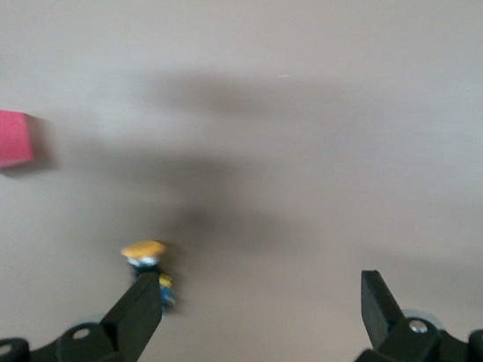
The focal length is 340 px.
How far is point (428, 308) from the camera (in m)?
0.342
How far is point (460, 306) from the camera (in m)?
0.337
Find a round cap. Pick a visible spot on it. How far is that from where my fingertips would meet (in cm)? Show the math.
Where the fingertips would meet: at (261, 276), depth ≈ 16.4 cm
Round cap: at (151, 248), depth ≈ 37.2 cm
Ahead = object depth - fingertip depth = 37.2 - 16.4 = 20.8 cm
Right of the fingertips ≈ -13.4 cm
Down from the fingertips ≈ 4.5 cm
Total distance = √(ahead² + right² + down²) = √(20.8² + (-13.4)² + 4.5²) = 25.1 cm
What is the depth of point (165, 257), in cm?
38.5
